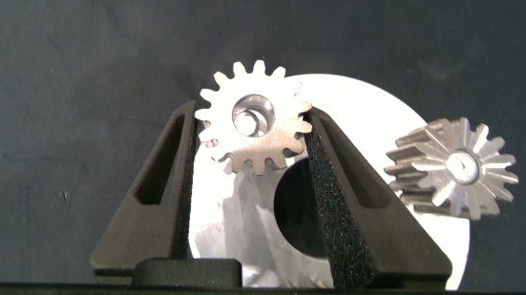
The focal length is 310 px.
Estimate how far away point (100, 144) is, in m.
0.17
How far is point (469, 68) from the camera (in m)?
0.17
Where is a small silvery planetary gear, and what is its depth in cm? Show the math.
Position in the image: (272, 110)
Endpoints: (218, 72), (286, 163)
Size in pixels = sqrt((286 - 218)^2 + (163 - 72)^2) = 114 px
Physical size: about 3.9 cm
Distance = focal length * physical size / size in pixels = 310 * 3.9 / 114 = 10.6 cm
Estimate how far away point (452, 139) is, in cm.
13.3
